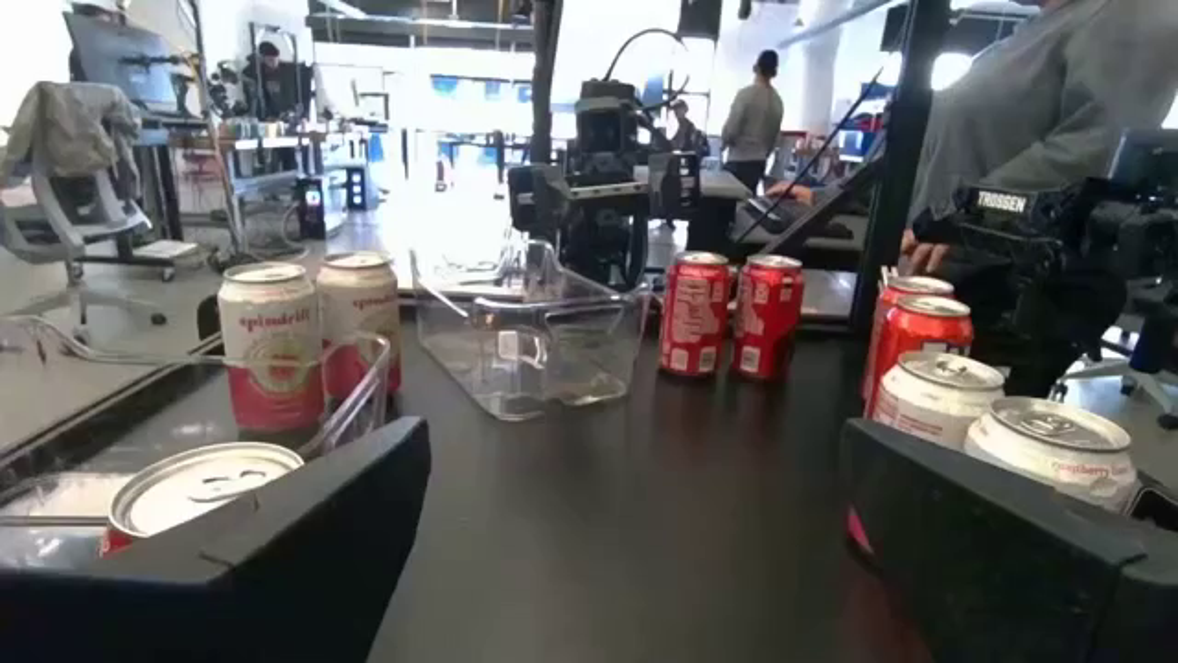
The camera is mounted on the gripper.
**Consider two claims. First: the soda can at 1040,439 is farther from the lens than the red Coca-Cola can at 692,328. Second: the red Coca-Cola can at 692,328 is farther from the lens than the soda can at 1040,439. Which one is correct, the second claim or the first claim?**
The second claim

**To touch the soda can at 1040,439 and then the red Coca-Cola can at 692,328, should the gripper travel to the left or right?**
Left

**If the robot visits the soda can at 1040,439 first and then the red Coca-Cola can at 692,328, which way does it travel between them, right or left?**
Left

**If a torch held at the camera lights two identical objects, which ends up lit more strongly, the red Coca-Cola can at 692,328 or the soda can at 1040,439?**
The soda can

